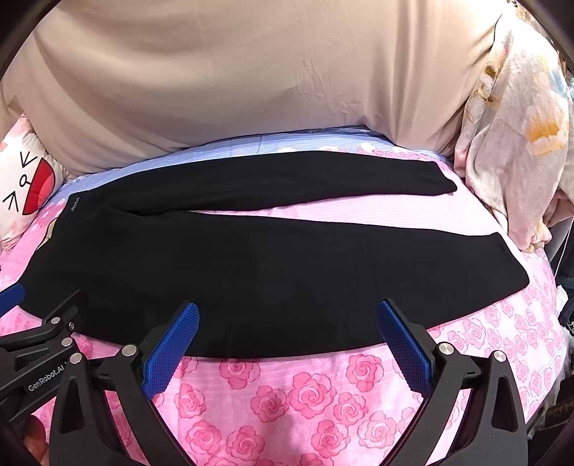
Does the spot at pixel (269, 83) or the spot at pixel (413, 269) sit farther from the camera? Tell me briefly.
The spot at pixel (269, 83), by depth.
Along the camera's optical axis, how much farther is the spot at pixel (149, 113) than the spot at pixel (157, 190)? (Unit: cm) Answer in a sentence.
It's 4.4 centimetres deeper.
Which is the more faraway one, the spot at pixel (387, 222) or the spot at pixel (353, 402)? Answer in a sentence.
The spot at pixel (387, 222) is farther.
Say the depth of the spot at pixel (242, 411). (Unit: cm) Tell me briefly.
Maybe 13.0 centimetres.
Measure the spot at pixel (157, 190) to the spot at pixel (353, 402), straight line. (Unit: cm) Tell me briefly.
~36.5 centimetres
